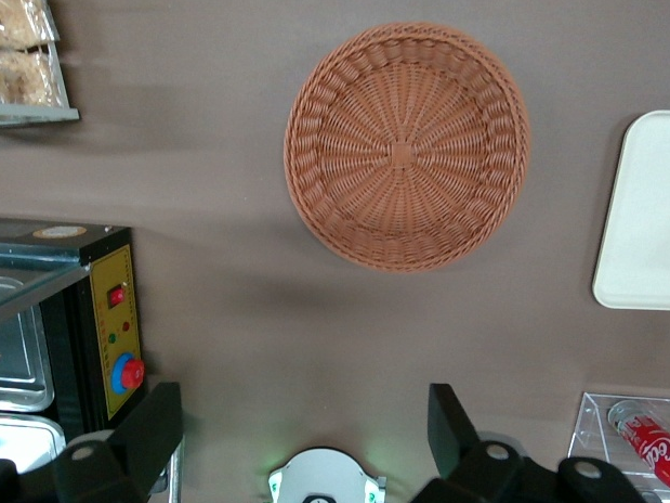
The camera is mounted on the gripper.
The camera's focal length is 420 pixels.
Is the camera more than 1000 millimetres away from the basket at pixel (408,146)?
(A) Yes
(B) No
(B)
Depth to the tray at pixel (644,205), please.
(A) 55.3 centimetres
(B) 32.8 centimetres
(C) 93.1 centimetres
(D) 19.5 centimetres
(A)
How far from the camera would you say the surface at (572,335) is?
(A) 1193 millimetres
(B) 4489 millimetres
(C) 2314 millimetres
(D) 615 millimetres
(D)
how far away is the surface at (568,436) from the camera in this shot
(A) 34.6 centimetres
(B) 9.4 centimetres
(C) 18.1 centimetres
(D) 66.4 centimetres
(D)
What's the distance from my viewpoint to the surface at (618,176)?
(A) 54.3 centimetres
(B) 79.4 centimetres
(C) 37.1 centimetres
(A)
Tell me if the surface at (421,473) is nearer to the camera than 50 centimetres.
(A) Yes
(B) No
(B)
